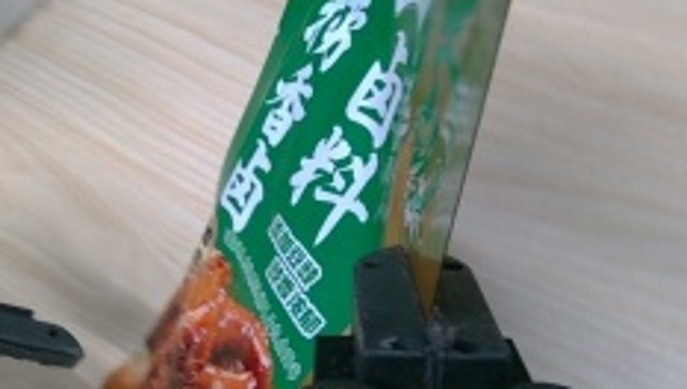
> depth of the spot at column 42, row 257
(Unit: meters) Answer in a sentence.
The camera sees the spot at column 42, row 257 at a depth of 0.291 meters.
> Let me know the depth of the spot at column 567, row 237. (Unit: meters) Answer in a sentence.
The spot at column 567, row 237 lies at roughly 0.241 meters from the camera.
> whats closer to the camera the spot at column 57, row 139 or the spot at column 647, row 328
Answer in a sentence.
The nearer to the camera, of the spot at column 57, row 139 and the spot at column 647, row 328, is the spot at column 647, row 328.
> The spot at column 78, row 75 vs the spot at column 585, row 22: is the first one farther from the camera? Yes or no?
yes
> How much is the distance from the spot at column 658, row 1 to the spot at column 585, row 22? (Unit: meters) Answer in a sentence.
The distance of the spot at column 658, row 1 from the spot at column 585, row 22 is about 0.033 meters.
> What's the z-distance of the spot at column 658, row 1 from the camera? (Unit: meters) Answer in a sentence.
Measured from the camera, the spot at column 658, row 1 is 0.294 meters away.
